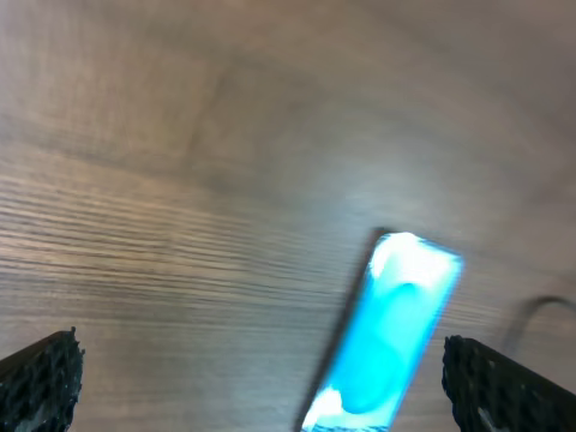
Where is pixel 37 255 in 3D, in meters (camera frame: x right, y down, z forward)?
(-0.101, 0.016, 0.151)

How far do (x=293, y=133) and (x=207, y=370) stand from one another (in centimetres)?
13.0

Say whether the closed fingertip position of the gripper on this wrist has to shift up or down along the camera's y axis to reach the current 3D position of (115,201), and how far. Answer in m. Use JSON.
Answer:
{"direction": "up", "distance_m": 0.040}

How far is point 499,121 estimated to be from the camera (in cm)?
26.4

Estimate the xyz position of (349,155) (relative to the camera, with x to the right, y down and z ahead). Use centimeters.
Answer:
(3.3, -3.3, 21.2)

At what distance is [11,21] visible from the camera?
13.0 centimetres

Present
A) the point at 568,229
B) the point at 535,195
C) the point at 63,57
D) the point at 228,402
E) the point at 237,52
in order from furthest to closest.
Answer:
the point at 568,229
the point at 535,195
the point at 228,402
the point at 237,52
the point at 63,57

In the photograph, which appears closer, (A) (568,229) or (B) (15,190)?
(B) (15,190)

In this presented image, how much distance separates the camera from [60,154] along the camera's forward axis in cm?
14.7

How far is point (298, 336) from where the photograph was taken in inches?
8.88

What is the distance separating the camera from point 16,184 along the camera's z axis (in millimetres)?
142

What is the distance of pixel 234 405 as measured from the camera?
216 mm

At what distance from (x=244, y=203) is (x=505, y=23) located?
0.655 feet

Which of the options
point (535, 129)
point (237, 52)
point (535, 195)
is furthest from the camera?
point (535, 195)

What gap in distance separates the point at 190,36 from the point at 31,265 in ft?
0.373

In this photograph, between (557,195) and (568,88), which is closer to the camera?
(568,88)

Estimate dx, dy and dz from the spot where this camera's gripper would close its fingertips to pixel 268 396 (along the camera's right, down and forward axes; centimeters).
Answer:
(-0.6, 7.2, 13.1)

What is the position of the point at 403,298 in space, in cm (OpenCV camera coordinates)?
(7.3, 5.2, 24.8)

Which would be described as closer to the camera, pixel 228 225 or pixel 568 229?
pixel 228 225

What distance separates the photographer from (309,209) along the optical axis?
0.208m

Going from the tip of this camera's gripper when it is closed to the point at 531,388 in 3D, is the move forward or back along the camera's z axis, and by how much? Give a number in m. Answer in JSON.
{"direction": "back", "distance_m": 0.025}

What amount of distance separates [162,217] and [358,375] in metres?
0.161

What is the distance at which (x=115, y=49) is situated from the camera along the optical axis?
0.147 meters

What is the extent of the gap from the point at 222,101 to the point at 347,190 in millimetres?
85

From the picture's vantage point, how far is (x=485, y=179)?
0.271m

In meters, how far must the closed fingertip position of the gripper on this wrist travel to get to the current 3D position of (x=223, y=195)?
0.102

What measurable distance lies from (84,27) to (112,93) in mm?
25
